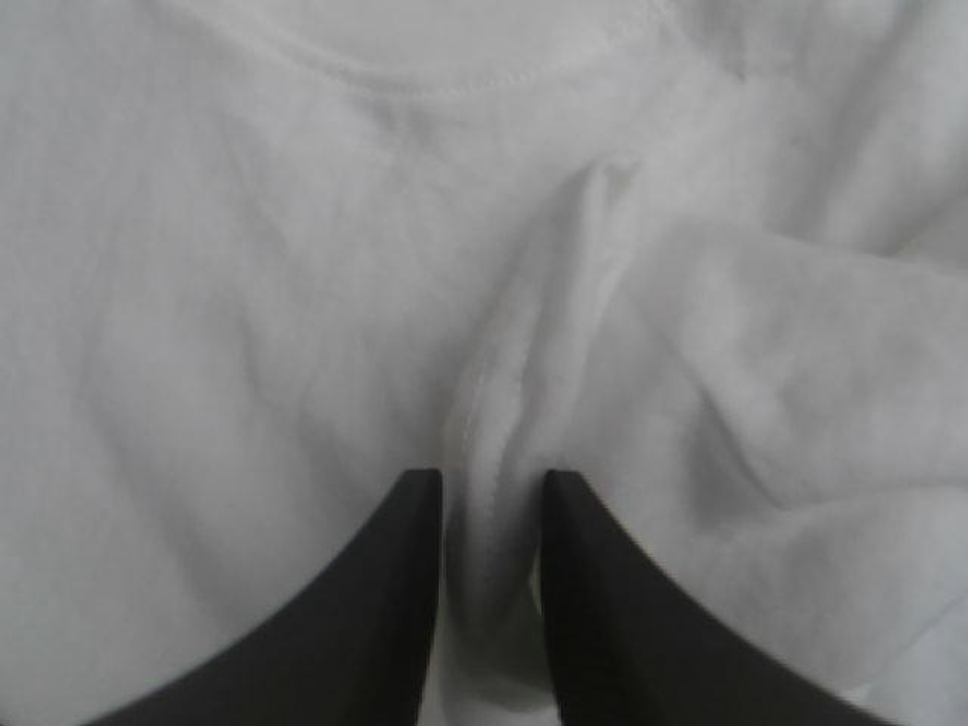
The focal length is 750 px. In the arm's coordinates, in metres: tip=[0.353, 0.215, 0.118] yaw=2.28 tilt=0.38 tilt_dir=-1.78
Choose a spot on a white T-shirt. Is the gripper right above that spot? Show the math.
White T-shirt: at (330, 245)
Spot straight below the gripper: (490, 524)
Error right in the image ≈ -0.043 m
Error up in the image ≈ 0.046 m
Image right, in the arm's axes = (cos(yaw), sin(yaw)) = (cos(2.28), sin(2.28)) = (-0.651, 0.759)
Image up, in the arm's axes = (-sin(yaw), cos(yaw)) = (-0.759, -0.651)
Move = error right × image right + error up × image up = -0.043 × (-0.651, 0.759) + 0.046 × (-0.759, -0.651) = (-0.007, -0.063) m
Goal = tip + move = (0.353, 0.215) + (-0.007, -0.063) = (0.346, 0.152) m
Length of the move = √((-0.007)² + (-0.063)²) = 0.063 m
Lined up (within 0.02 m)? 0.063 ≥ 0.02, so no
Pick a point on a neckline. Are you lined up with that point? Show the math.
Neckline: at (428, 79)
Spot straight below the gripper: (490, 524)
Error right in the image ≈ -0.022 m
Error up in the image ≈ 0.079 m
Image right, in the arm's axes = (cos(yaw), sin(yaw)) = (cos(2.28), sin(2.28)) = (-0.651, 0.759)
Image up, in the arm's axes = (-sin(yaw), cos(yaw)) = (-0.759, -0.651)
Move = error right × image right + error up × image up = -0.022 × (-0.651, 0.759) + 0.079 × (-0.759, -0.651) = (-0.046, -0.068) m
Goal = tip + move = (0.353, 0.215) + (-0.046, -0.068) = (0.307, 0.147) m
Length of the move = √((-0.046)² + (-0.068)²) = 0.082 m
Lined up (within 0.02 m)? 0.082 ≥ 0.02, so no
